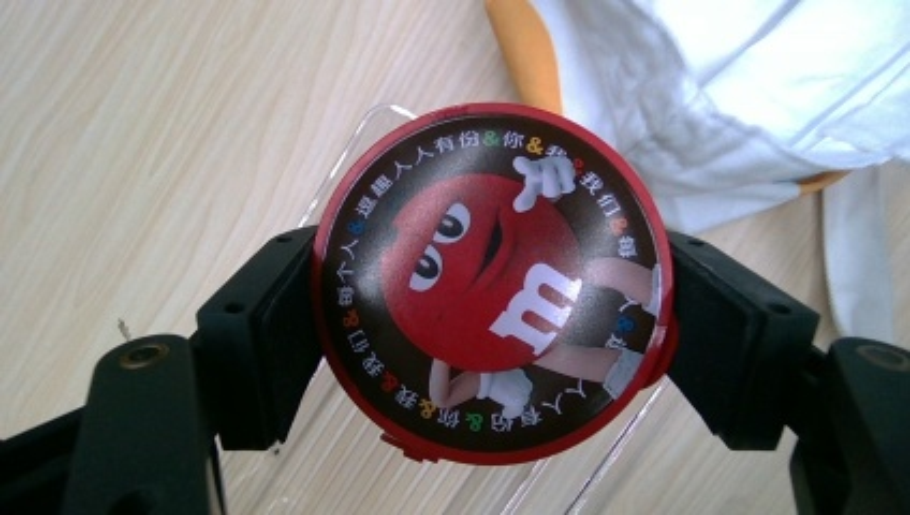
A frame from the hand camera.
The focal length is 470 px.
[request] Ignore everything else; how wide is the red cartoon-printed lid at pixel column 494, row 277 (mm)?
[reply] Around 62 mm.
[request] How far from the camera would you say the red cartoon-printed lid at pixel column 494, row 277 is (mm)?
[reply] Around 80 mm.
